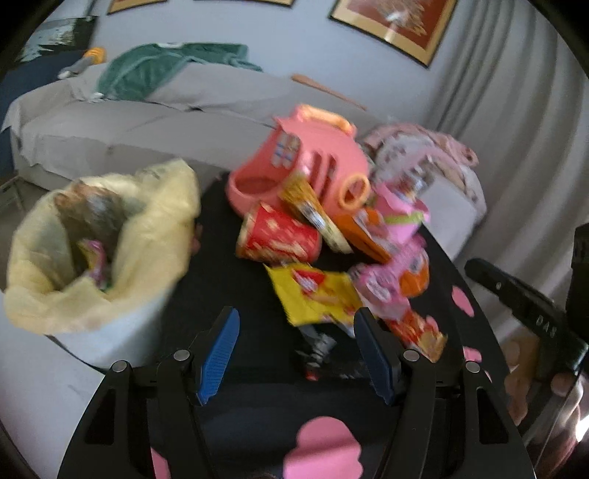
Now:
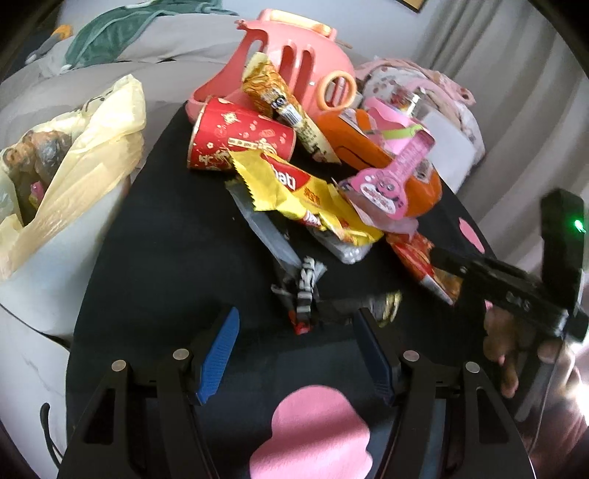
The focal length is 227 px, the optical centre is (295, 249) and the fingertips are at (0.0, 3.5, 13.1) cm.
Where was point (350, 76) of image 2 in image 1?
[365, 177]
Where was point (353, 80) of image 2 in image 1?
[367, 177]
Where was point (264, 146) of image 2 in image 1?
[296, 249]
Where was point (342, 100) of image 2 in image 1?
[358, 195]
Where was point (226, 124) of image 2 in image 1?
[269, 229]
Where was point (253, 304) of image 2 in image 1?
[279, 363]
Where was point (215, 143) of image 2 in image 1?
[260, 244]
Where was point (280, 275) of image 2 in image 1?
[301, 343]
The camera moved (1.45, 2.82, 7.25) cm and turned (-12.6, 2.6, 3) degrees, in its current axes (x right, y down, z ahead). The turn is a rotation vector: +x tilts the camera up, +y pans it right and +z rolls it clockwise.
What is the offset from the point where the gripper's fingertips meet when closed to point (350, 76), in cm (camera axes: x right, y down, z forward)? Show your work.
In image 1: (365, 177)
Lens distortion: too large to triangulate
Depth by eye ≈ 19.8 cm
Right of the camera ≈ 6.3 cm
Down from the camera ≈ -19.8 cm
Offset = (right, down, depth) - fingertips = (6.3, -19.8, 19.8) - (0.0, 3.5, 13.1) = (6.3, -23.3, 6.7) cm
Is that point where the fingertips would close? no
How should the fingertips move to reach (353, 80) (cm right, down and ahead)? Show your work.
In image 1: (367, 177)
Lens distortion: too large to triangulate
Depth by eye ≈ 20.3 cm
Right of the camera ≈ 6.8 cm
Down from the camera ≈ -19.7 cm
Offset = (right, down, depth) - fingertips = (6.8, -19.7, 20.3) - (0.0, 3.5, 13.1) = (6.8, -23.2, 7.2) cm
Is that point where the fingertips would close? no
